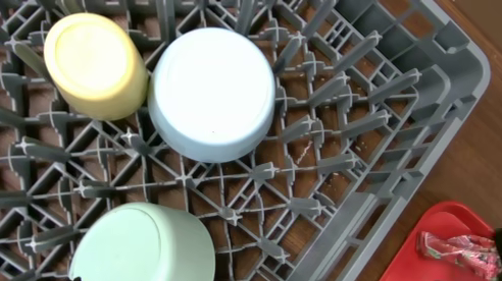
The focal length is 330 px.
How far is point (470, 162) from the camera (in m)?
0.426
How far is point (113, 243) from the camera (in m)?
0.252
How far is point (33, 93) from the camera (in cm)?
32.9
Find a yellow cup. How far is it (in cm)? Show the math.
Position in the image: (94, 62)
Endpoints: (58, 88), (134, 44)
Size in the image = √((134 - 58)² + (88 - 44)²) = 88 px
Physical size ≈ 5.8 cm
Depth = focal length × physical size / size in the image = 330 × 5.8 / 88 = 21.8 cm
